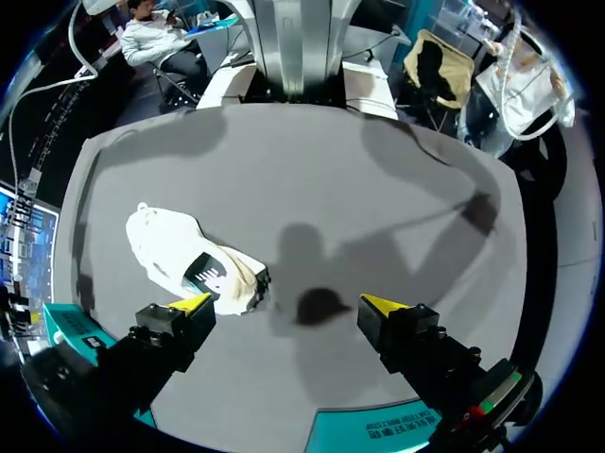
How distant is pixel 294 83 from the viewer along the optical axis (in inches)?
22.82

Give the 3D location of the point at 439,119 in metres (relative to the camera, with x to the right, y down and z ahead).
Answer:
(1.271, -0.948, 1.247)

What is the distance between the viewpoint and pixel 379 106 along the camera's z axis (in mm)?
637

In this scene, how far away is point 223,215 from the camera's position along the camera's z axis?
13.04 inches

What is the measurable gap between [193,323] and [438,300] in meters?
0.39

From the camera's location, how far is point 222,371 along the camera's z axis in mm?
272

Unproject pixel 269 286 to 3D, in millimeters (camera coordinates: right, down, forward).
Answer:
(-41, 96, 306)

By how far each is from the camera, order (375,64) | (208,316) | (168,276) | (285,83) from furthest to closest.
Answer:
(375,64) → (285,83) → (168,276) → (208,316)

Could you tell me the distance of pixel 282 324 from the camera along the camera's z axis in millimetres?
292

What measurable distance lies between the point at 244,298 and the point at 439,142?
51.2cm

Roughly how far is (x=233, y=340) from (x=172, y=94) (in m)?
1.96

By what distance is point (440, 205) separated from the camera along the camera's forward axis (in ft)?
1.07

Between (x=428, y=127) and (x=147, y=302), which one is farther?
(x=428, y=127)

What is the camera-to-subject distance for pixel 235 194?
0.34 metres

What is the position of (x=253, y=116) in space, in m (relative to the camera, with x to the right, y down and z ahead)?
(-0.090, -0.233, 0.374)

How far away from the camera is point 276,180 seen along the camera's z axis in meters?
0.34

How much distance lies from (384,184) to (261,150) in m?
0.24

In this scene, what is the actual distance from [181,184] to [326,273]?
1.047 ft

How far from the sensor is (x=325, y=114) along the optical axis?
1.216 feet

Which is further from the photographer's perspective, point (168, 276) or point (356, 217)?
point (356, 217)

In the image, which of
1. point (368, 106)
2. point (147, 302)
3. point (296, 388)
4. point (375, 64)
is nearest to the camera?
point (296, 388)

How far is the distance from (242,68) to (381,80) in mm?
654

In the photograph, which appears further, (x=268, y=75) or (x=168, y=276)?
(x=268, y=75)
